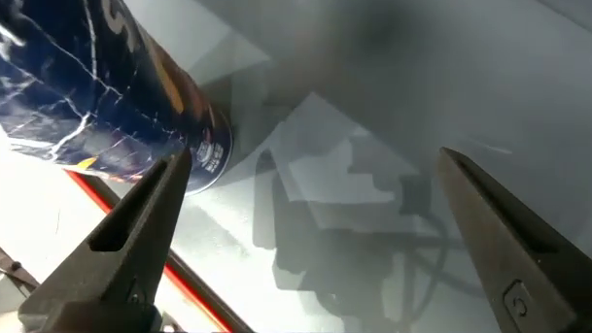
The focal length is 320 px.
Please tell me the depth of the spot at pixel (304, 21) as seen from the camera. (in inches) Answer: 9.7 inches.
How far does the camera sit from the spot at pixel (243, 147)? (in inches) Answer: 8.9 inches.
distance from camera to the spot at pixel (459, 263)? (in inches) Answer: 7.9 inches.
